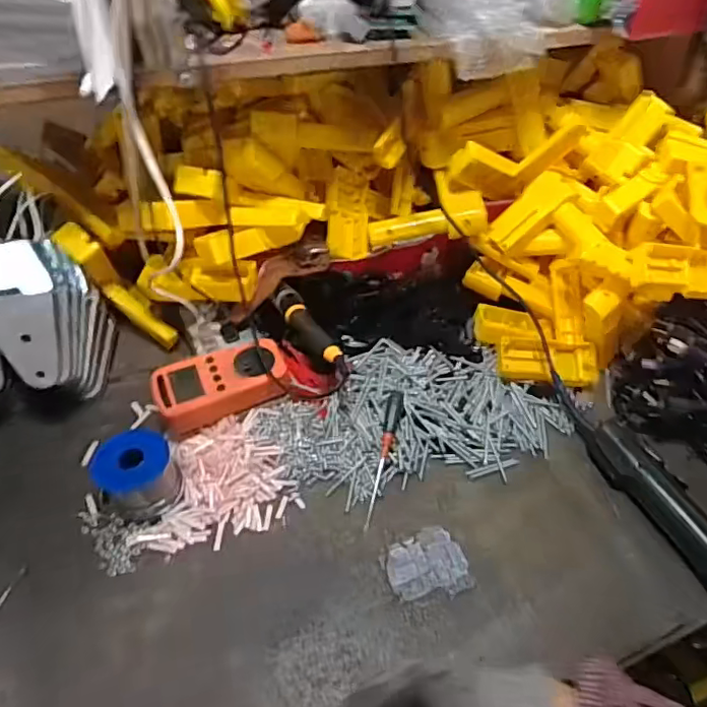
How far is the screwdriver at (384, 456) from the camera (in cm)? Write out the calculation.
Edges: (393, 390), (368, 528)
Physical span across the line of sight ~ 14.3 cm
Span in pixels = sqrt((393 - 368)**2 + (528 - 390)**2) = 140 px
Focal length ~ 570 px
Depth = focal length * physical span / span in pixels = 570 * 14.3 / 140 = 58.2 cm
